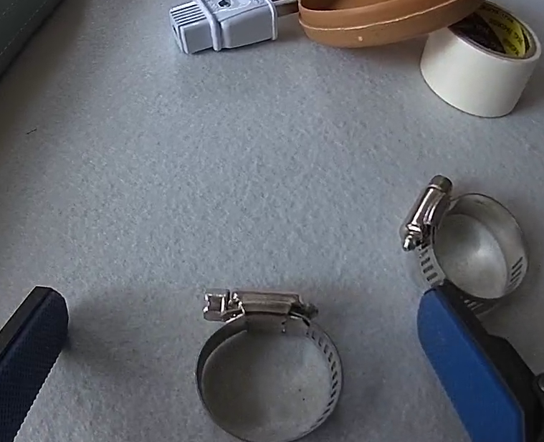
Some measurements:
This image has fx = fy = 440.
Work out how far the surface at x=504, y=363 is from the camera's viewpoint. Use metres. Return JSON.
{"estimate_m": 0.077}

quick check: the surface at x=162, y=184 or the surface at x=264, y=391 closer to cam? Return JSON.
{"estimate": "surface at x=264, y=391"}

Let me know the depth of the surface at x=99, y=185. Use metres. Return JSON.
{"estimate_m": 0.137}

